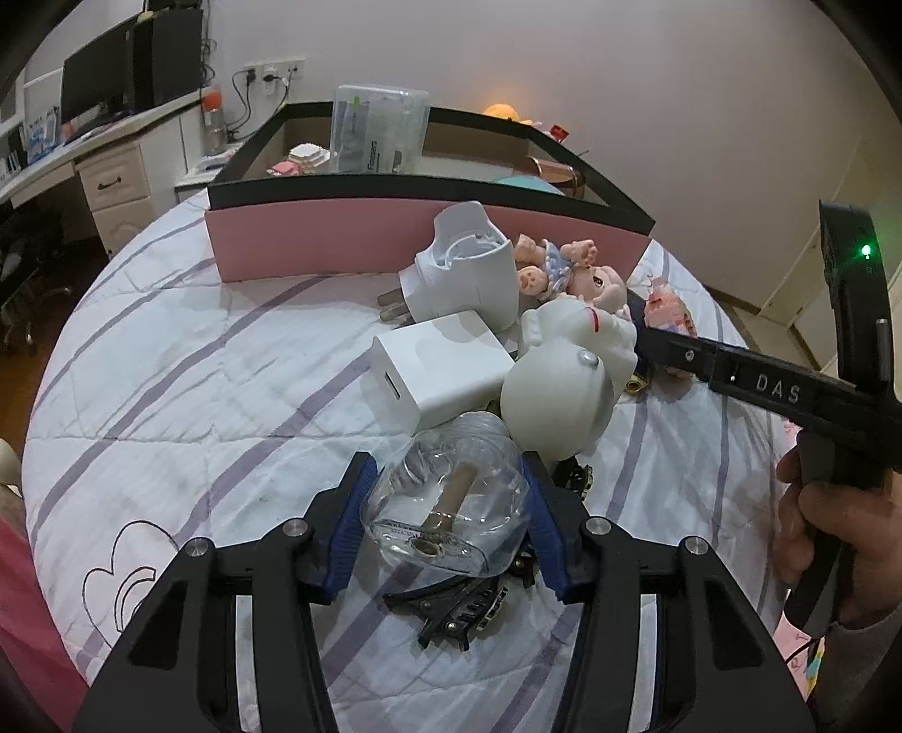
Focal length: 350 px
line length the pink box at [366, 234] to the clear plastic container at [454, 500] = 0.138 m
